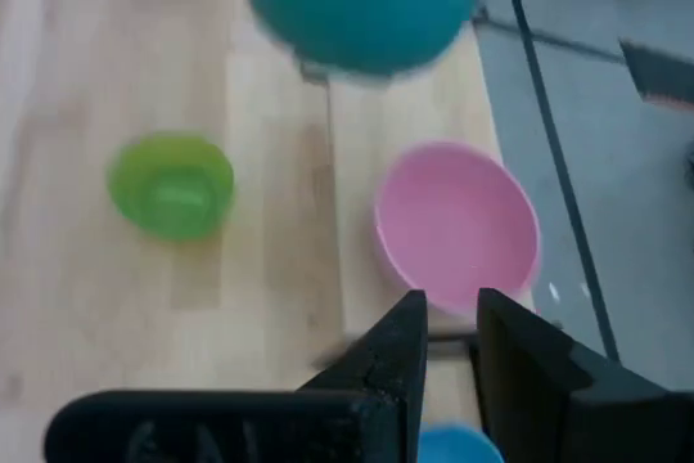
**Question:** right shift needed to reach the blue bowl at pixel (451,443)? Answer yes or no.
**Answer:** yes

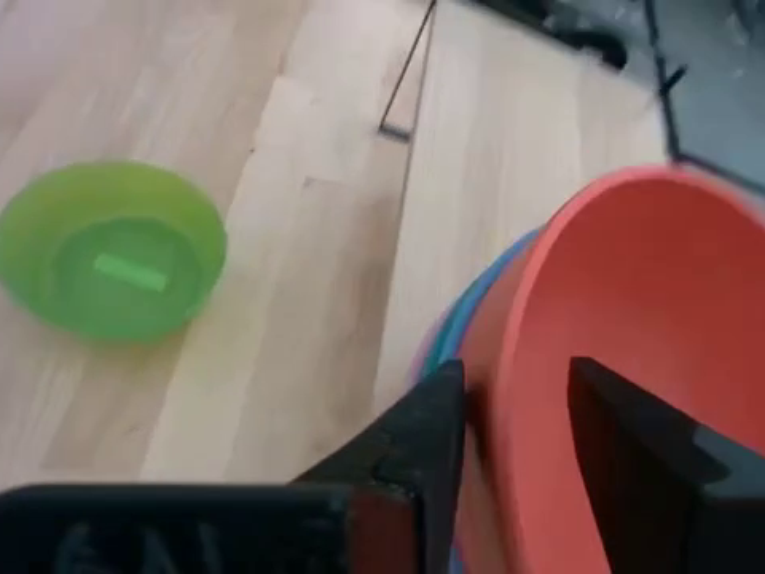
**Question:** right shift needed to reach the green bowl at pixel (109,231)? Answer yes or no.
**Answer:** no

